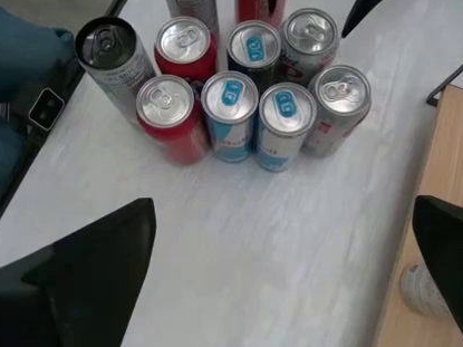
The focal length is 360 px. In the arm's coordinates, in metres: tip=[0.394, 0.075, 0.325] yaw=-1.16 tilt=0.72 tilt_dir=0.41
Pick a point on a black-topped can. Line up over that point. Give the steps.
Black-topped can: pixel (253, 42)
Spot straight below the gripper: (256, 274)
Error right in the image ≈ -0.006 m
Error up in the image ≈ 0.203 m
Image right, in the arm's axes = (cos(yaw), sin(yaw)) = (cos(-1.16), sin(-1.16)) = (0.399, -0.917)
Image up, in the arm's axes = (-sin(yaw), cos(yaw)) = (0.917, 0.399)
Move = error right × image right + error up × image up = -0.006 × (0.399, -0.917) + 0.203 × (0.917, 0.399) = (0.184, 0.086) m
Target = tip + move = (0.394, 0.075) + (0.184, 0.086) = (0.578, 0.161) m
Length of the move = √(0.184² + 0.086²) = 0.203 m
Lined up before moving (within 0.02 m)? 0.203 ≥ 0.02, so no
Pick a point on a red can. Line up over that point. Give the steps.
Red can: pixel (169, 107)
Spot straight below the gripper: (256, 274)
Error right in the image ≈ -0.085 m
Error up in the image ≈ 0.142 m
Image right, in the arm's axes = (cos(yaw), sin(yaw)) = (cos(-1.16), sin(-1.16)) = (0.399, -0.917)
Image up, in the arm's axes = (-sin(yaw), cos(yaw)) = (0.917, 0.399)
Move = error right × image right + error up × image up = -0.085 × (0.399, -0.917) + 0.142 × (0.917, 0.399) = (0.096, 0.135) m
Target = tip + move = (0.394, 0.075) + (0.096, 0.135) = (0.490, 0.210) m
Length of the move = √(0.096² + 0.135²) = 0.166 m
Lined up before moving (within 0.02 m)? 0.166 ≥ 0.02, so no
